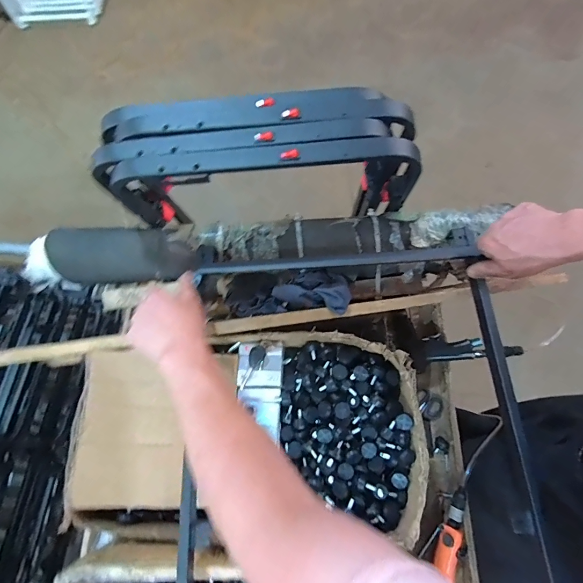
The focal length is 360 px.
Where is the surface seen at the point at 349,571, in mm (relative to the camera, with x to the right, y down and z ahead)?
(39, 191, 245)

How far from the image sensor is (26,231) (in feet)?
5.734

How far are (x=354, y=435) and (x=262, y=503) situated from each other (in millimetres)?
361

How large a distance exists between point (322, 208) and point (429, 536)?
114.0 cm

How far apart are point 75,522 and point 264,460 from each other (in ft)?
1.463

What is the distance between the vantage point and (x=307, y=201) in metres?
1.470

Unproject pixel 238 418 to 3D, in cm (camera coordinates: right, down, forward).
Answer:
(-5.7, 13.6, 38.3)

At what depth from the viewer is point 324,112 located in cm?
51.9

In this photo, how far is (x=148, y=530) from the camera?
1.935ft

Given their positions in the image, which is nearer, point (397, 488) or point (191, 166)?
point (191, 166)

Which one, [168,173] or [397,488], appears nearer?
[168,173]

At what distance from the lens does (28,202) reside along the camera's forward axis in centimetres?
175.9

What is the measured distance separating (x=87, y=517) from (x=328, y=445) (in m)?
0.411

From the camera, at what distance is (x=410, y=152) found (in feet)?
1.668

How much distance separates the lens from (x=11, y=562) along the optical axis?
1097mm

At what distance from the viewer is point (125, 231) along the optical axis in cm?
67.9

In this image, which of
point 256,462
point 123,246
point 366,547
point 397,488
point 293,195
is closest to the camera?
point 366,547

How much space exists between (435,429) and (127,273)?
698mm

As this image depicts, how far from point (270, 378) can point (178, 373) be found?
26.6 cm

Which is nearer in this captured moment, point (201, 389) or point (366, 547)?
point (366, 547)

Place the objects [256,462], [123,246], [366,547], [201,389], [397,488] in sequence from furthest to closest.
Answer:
[123,246] → [397,488] → [201,389] → [256,462] → [366,547]

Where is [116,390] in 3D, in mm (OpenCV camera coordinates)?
(-307, 173, 630)

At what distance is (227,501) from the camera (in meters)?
0.315
